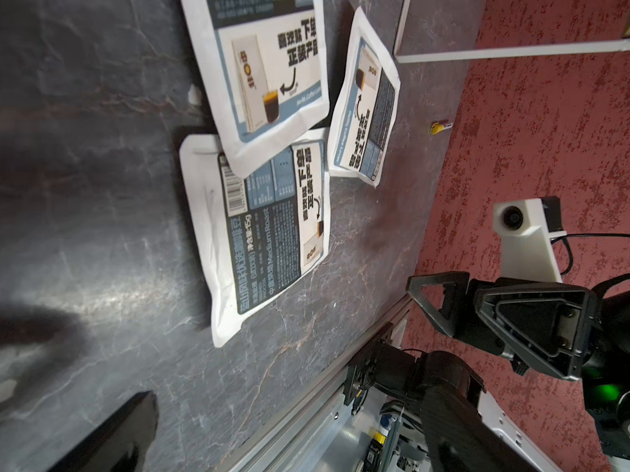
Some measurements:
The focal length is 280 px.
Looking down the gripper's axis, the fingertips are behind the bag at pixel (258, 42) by 8 cm.
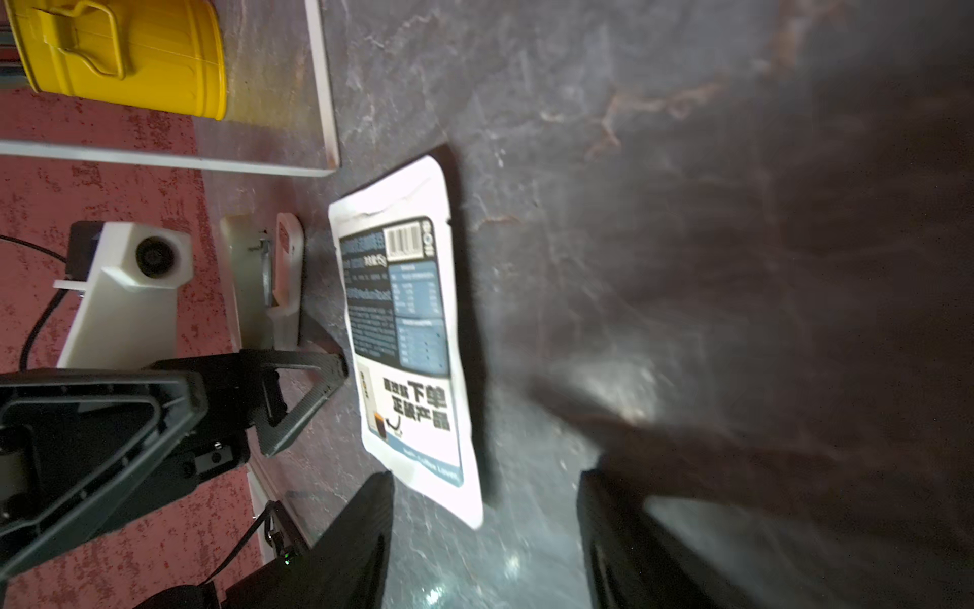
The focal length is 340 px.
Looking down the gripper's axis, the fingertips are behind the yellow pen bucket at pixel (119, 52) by 24 cm.
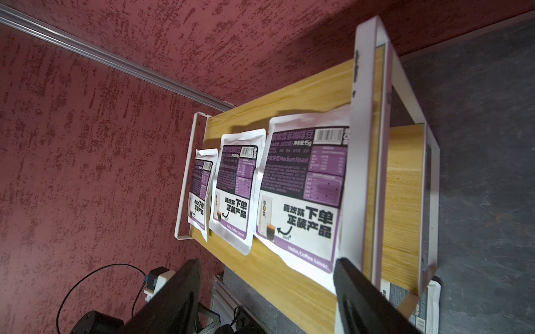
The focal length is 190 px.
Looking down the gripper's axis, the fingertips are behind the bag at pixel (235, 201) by 11 cm.
